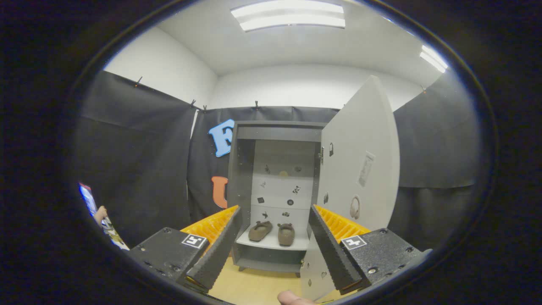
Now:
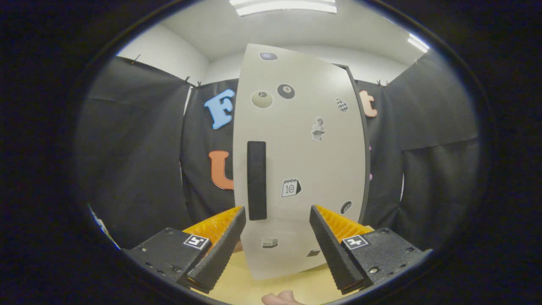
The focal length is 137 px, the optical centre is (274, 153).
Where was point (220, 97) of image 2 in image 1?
[223, 126]
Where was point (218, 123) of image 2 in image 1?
[220, 151]
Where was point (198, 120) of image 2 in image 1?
[203, 145]
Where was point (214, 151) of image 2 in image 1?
[216, 176]
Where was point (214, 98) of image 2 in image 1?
[217, 126]
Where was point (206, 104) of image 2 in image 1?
[210, 131]
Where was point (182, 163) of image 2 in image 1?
[188, 182]
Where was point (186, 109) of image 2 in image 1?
[192, 133]
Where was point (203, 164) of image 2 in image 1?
[206, 184]
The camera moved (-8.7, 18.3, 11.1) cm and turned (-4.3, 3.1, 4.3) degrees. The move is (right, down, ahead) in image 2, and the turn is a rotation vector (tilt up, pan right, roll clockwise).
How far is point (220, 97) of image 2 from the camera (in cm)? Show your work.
Match in image 1: (223, 126)
Lens distortion: too large to triangulate
Depth by eye: about 92.4 cm
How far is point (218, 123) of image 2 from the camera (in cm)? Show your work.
Match in image 1: (220, 151)
Lens distortion: too large to triangulate
Depth by eye: about 90.8 cm
